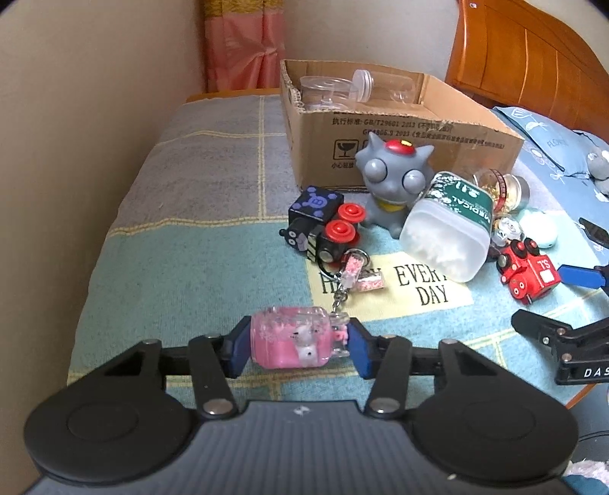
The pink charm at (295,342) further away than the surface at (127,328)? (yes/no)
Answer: No.
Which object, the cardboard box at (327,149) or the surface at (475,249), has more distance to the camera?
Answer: The cardboard box at (327,149).
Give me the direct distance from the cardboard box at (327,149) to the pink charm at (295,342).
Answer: 15.4 centimetres.
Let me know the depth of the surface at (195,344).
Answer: 9.3 centimetres.
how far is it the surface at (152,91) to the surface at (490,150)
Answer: 50.4 centimetres.
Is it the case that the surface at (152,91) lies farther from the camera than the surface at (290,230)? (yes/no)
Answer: Yes.
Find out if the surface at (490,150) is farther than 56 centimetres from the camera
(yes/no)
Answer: No.
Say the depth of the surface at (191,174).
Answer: 25.7 centimetres.
